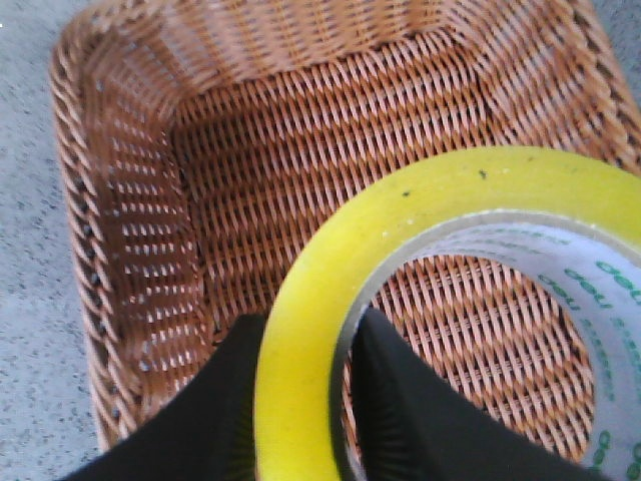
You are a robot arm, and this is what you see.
What is the depth value of the surface at (374, 384)? Give it in centimeters. Roughly is fine. Return JSON. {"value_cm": 9}
What's the camera depth reading for the surface at (386, 405)? Give it in centimeters. Roughly is fine. Return JSON. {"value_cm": 8}
Next: the surface at (593, 284) or the surface at (505, 347), which is closer to the camera? Return JSON. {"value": "surface at (593, 284)"}
Estimate the distance from the camera to the surface at (415, 204). Give it in centimeters. Roughly is fine. Return JSON. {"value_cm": 10}
Checking: how far is the surface at (393, 378) from my camera right now? Give it in centimeters. Roughly is fine. Return JSON. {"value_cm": 8}
Work out how far the surface at (310, 451) is from the camera's viewpoint. Give it in centimeters. Roughly is fine. Return JSON. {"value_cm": 9}
need distance the surface at (393, 378) to the surface at (310, 451)
Give it in centimeters. Roughly is fine. Return JSON. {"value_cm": 2}
